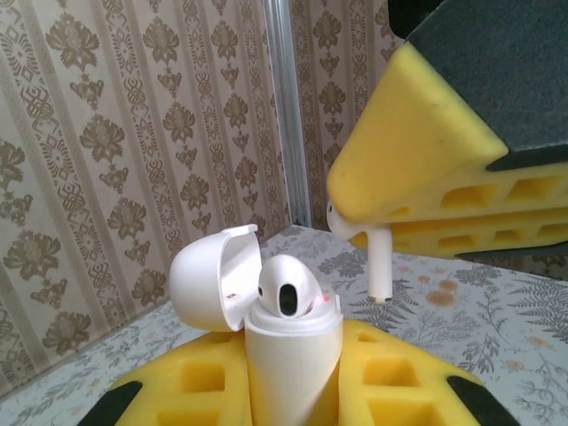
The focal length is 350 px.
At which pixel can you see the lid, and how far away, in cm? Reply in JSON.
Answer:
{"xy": [213, 279], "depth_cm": 6.6}

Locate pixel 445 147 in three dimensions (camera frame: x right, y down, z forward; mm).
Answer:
(29, -12, 63)

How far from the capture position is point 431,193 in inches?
2.71

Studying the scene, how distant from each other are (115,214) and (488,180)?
1.958ft

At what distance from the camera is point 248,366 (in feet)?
0.224

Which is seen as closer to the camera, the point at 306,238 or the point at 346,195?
the point at 346,195

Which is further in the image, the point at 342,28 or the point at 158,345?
the point at 342,28

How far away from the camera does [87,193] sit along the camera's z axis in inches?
20.85

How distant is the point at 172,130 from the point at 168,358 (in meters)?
0.614

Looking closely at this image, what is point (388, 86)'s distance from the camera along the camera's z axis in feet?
0.242

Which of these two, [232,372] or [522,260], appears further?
[522,260]

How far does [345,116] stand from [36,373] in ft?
2.338

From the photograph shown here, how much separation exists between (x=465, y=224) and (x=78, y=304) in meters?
0.608

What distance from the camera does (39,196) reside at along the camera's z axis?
48.2 centimetres

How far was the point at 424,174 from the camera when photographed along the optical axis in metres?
0.067

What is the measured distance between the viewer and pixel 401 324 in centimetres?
49.3

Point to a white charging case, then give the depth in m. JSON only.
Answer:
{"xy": [289, 365], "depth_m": 0.064}

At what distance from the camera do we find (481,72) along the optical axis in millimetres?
64

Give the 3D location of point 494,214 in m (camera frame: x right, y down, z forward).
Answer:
(0.047, 0.000, 0.078)
